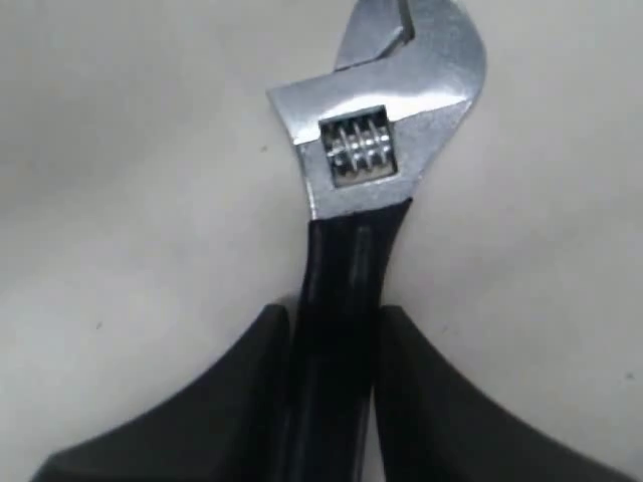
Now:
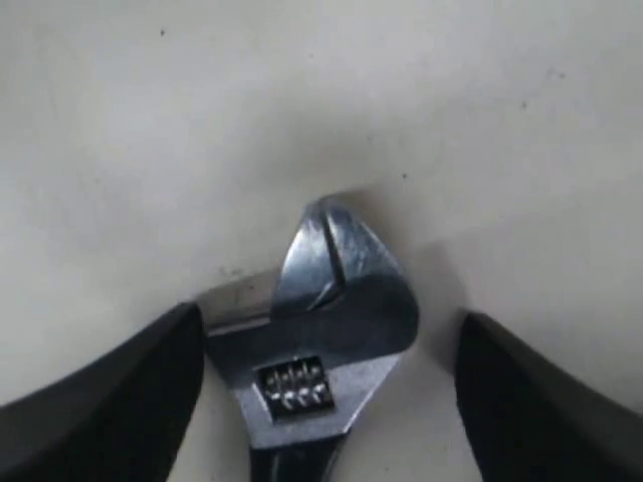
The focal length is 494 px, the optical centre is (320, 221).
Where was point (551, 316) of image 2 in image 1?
out of view
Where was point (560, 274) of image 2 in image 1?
out of view
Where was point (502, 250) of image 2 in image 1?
out of view
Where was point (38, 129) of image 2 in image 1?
out of view
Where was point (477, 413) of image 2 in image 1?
on the gripper
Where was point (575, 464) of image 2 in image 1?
on the gripper
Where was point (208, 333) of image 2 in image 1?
on the gripper
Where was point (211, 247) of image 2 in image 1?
out of view
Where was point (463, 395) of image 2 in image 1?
on the gripper
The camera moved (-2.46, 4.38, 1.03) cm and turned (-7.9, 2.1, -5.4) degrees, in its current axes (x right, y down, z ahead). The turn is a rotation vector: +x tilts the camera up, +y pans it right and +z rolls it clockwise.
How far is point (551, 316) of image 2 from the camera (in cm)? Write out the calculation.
In image 1: out of view, so can't triangulate
Estimated depth: about 11.5 cm
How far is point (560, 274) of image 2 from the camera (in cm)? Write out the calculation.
In image 1: out of view, so can't triangulate
Estimated depth: about 11.3 cm
